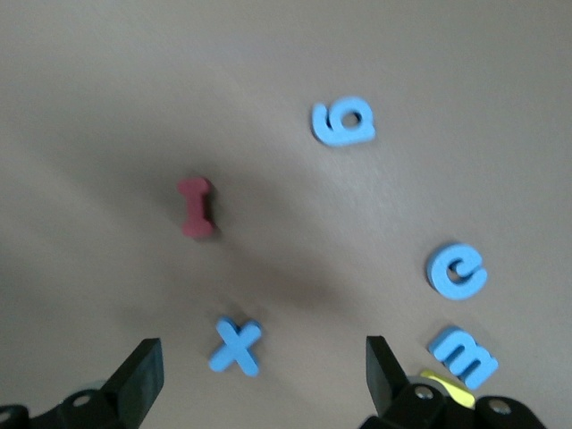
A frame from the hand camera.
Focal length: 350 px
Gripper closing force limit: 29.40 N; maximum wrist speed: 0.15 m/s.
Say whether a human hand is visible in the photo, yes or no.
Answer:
No
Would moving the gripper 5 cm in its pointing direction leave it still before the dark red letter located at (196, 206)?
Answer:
nope
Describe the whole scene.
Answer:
Several colorful toy letters lie scattered on a plain grayish surface. Most are blue, with one dark red piece on the left and a yellow piece partly hidden at the lower right. Black gripper fingers reach in from the bottom edge, and soft shadows fall across the surface.
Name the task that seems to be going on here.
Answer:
Picking up or sorting toy letters
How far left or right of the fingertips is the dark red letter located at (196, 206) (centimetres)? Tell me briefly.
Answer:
Something like 3.9 cm left.
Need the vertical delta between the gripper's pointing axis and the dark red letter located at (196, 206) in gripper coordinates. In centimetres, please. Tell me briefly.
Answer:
Estimate: 6.1 cm up.
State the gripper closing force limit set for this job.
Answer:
29.40 N
